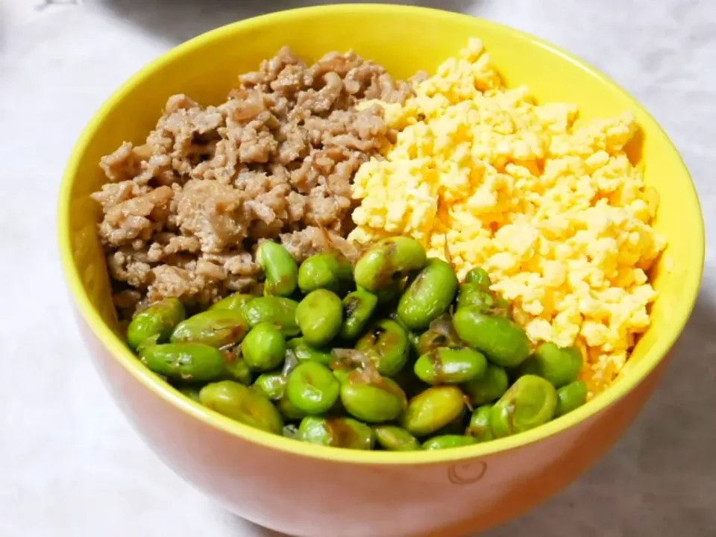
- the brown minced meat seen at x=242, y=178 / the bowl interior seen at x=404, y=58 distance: 56 mm.
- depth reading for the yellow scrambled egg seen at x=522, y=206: 250 mm.
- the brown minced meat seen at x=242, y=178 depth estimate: 252 mm.
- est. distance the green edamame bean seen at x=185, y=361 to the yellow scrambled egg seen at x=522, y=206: 81 mm.
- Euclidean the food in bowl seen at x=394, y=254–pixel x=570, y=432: 49 mm.
